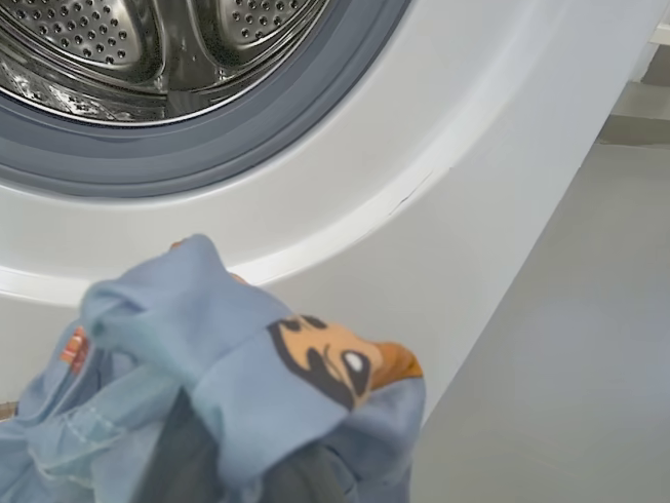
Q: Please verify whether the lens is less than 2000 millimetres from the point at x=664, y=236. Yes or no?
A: yes
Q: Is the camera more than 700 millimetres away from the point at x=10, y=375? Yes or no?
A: no
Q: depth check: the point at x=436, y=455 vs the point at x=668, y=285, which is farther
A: the point at x=668, y=285
